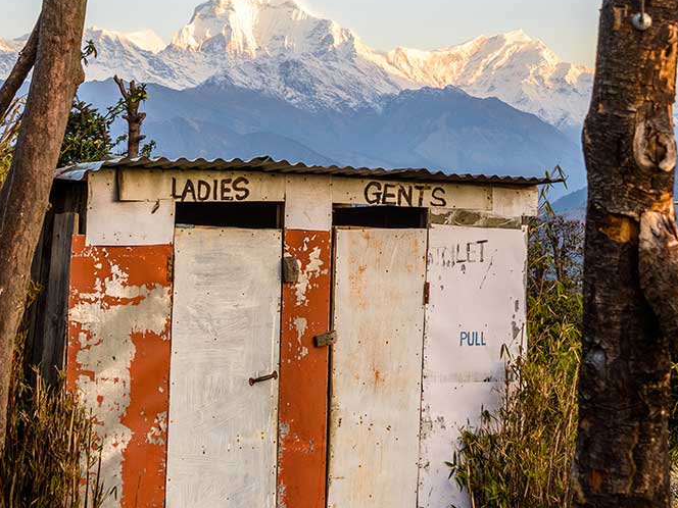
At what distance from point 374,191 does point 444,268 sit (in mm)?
840

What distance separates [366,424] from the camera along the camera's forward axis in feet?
19.9

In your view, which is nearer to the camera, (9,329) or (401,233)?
(9,329)

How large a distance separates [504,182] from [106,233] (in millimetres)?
2986

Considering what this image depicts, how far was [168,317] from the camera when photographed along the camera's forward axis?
5.39 meters

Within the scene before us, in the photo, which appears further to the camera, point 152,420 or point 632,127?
point 152,420

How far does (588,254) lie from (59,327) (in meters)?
3.50

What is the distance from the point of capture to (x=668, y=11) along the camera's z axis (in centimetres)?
273

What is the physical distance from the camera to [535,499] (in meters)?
5.57

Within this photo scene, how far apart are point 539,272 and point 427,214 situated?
102 inches

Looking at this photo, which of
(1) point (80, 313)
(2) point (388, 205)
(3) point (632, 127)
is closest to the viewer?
(3) point (632, 127)

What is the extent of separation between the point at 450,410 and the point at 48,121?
3576 millimetres

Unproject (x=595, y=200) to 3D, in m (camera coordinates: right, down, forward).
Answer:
(0.85, -0.18, 2.78)

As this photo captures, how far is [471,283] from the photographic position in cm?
645

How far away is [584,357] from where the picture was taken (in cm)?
283

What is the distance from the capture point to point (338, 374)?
5.95 m

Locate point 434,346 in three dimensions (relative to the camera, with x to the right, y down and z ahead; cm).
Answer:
(71, 69, 630)

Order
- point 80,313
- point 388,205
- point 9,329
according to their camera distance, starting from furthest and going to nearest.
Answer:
point 388,205 → point 80,313 → point 9,329

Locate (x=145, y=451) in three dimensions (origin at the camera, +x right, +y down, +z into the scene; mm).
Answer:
(-1207, 1234, 5335)

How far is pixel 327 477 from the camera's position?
19.5ft

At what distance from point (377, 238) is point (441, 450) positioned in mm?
1665

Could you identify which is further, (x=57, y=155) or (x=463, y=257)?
(x=463, y=257)

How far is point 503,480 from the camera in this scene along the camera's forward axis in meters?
5.90
